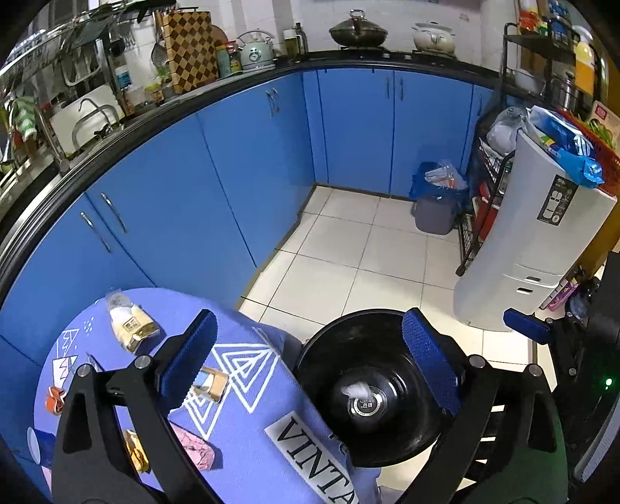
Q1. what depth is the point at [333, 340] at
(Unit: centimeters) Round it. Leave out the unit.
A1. 34

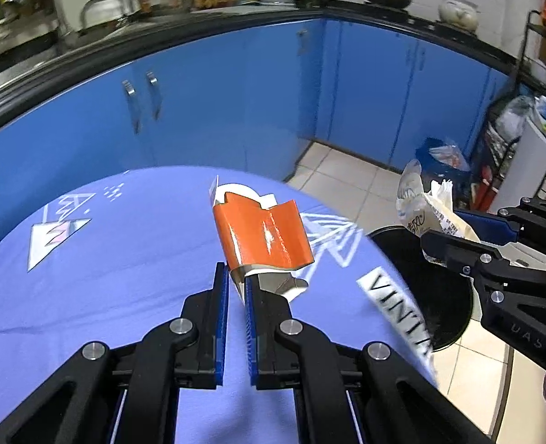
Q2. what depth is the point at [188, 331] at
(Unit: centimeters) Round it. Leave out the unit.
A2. 7

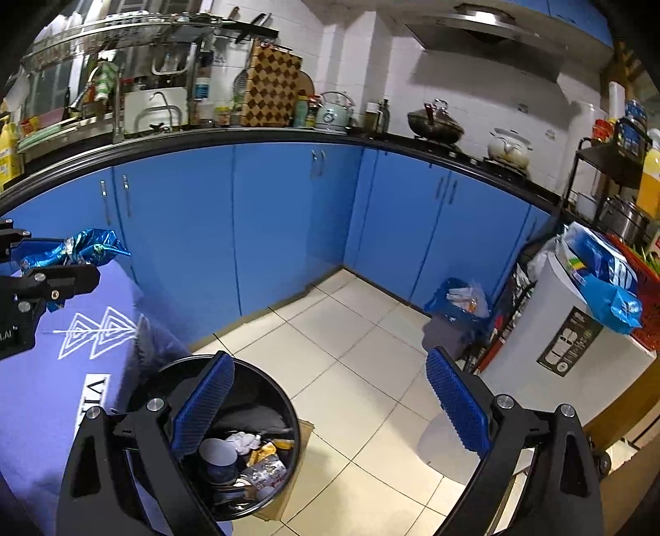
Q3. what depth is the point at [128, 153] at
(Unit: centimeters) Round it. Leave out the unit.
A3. 41

